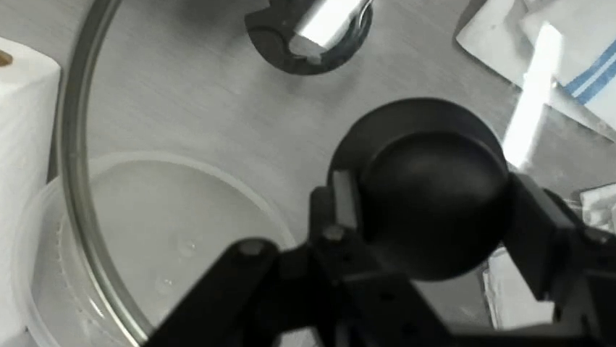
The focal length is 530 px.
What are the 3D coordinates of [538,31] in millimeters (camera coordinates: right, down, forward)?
(173, -106, 386)

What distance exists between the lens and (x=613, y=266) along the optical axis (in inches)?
4.48

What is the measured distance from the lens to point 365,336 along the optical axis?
0.298 feet

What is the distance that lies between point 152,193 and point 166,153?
0.138 ft

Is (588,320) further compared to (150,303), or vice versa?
(150,303)

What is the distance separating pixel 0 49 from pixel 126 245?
0.203 meters

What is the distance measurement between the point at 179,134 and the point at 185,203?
6.6cm

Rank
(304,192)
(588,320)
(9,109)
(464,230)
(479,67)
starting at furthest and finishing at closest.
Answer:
1. (304,192)
2. (479,67)
3. (9,109)
4. (464,230)
5. (588,320)

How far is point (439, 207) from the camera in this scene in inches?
5.98

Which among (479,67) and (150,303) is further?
(150,303)

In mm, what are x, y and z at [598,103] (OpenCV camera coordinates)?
(229, -55, 408)

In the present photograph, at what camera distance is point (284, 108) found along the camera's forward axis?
457mm

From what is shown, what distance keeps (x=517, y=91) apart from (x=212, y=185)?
278mm

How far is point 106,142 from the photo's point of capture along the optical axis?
48.9cm

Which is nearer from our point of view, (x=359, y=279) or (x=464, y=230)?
(x=359, y=279)

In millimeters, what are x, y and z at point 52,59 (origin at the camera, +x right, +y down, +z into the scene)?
(-220, -99, 465)

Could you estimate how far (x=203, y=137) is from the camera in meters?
0.476

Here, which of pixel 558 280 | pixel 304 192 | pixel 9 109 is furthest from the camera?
pixel 304 192

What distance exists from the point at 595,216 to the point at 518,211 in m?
0.348

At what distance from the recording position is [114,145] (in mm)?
490

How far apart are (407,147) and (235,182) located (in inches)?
13.70

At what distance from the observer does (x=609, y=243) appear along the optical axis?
0.121m

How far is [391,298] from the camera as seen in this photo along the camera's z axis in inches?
3.81
